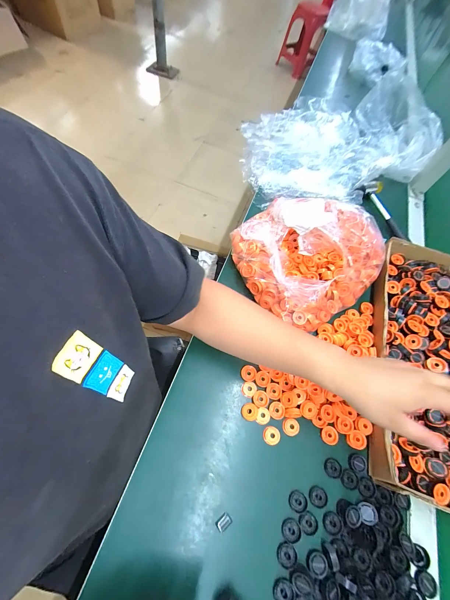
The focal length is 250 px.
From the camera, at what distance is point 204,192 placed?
1614 mm

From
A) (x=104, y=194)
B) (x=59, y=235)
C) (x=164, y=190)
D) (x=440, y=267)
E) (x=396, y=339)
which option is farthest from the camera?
(x=164, y=190)

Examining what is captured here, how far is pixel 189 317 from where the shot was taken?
0.338 m

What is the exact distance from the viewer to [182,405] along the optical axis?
1.308ft

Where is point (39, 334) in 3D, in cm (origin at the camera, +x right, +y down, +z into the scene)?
(-13.7, 2.5, 18.3)

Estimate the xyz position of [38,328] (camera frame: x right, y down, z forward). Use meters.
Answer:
(-0.137, 0.021, 0.182)

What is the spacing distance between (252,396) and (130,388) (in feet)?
0.651

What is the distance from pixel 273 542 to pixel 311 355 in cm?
25.9

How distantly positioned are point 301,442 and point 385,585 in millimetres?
180

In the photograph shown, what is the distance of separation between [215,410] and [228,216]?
1.346 metres

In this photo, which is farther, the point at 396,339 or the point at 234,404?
the point at 396,339

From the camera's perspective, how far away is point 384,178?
678 millimetres

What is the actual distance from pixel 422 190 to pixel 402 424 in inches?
27.22

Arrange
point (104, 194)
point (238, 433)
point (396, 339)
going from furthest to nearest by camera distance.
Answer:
point (396, 339), point (238, 433), point (104, 194)

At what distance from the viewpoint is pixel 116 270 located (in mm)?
228

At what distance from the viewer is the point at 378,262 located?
0.471 metres

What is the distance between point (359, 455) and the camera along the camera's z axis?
0.385 metres

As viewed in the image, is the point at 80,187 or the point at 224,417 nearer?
the point at 80,187

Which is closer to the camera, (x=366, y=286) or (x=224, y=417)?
(x=224, y=417)

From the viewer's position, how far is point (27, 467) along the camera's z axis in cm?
19.2

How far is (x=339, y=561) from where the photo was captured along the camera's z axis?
0.318 meters

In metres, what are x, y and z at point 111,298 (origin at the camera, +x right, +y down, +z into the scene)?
(-0.105, -0.001, 0.229)

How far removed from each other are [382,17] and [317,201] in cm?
117.9
